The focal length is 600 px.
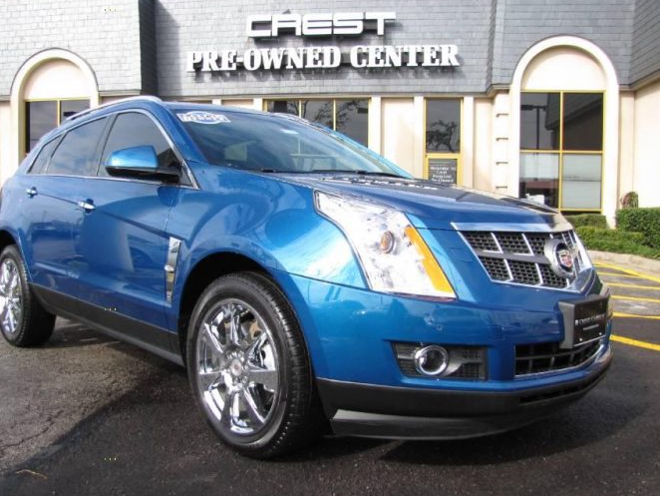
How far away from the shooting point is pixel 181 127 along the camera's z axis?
3399 millimetres

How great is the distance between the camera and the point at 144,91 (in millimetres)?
16881

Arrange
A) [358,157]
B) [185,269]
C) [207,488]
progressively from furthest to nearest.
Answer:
[358,157], [185,269], [207,488]

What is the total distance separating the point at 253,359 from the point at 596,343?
1.59m

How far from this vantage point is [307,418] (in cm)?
250

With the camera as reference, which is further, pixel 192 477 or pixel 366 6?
pixel 366 6

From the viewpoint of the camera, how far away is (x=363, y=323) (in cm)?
234

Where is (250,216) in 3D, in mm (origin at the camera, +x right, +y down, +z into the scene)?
(-364, -146, 2732)

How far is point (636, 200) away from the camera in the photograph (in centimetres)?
1622

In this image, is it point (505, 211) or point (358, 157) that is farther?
point (358, 157)

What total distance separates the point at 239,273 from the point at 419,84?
15024 mm

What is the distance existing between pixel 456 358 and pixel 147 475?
141cm

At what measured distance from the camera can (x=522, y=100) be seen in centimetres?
1646

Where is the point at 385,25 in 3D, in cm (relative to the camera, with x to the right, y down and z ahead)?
(151, -610, 1661)

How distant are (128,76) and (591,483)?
55.3ft

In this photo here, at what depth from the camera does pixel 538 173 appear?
16.7 m

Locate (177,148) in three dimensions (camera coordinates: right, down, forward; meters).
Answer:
(-0.85, -0.55, 3.30)

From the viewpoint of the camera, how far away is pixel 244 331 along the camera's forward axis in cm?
276

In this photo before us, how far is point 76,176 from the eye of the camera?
4.10 meters

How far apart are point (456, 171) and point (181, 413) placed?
14902 millimetres

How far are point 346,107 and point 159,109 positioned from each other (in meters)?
14.1

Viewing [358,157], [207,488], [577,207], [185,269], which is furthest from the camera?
[577,207]

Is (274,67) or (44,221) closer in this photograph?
(44,221)
